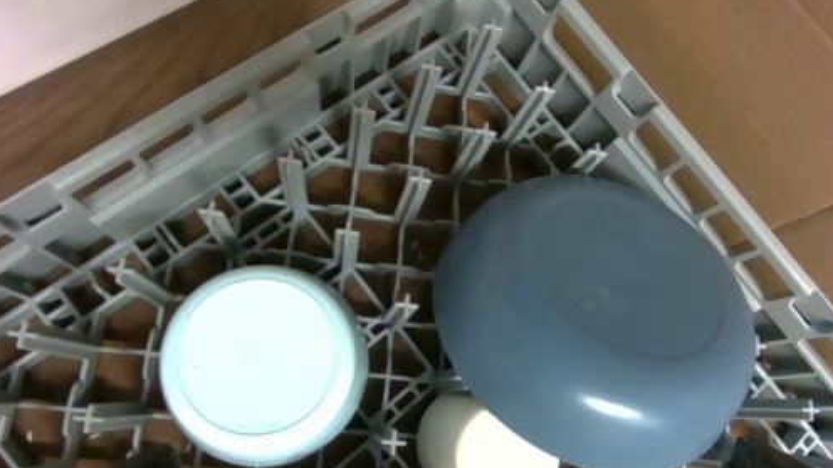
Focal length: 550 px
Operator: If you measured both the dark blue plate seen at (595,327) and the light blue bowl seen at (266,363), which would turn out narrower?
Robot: The light blue bowl
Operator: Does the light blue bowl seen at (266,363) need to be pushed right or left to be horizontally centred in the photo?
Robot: Right
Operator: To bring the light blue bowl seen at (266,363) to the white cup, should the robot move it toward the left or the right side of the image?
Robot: Right
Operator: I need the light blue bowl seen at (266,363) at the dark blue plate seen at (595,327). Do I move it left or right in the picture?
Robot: Right
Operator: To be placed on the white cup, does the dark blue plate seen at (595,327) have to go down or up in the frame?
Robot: Down
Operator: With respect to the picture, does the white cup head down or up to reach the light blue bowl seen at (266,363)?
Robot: Up
